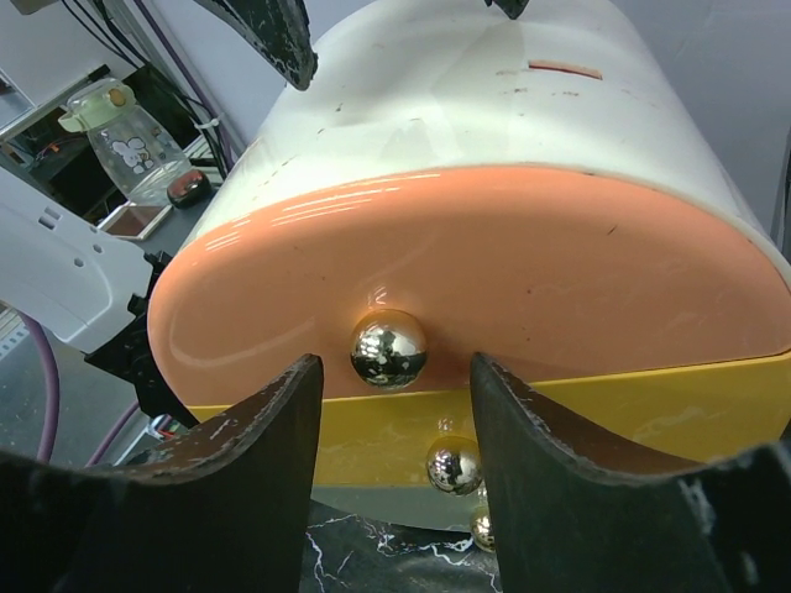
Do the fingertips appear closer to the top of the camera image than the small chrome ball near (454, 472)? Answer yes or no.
Yes.

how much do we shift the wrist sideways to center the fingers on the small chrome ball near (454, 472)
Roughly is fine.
Right 0.02 metres.

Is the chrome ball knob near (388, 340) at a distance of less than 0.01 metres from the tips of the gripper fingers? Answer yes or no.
No.

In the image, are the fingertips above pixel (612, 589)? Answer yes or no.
Yes.

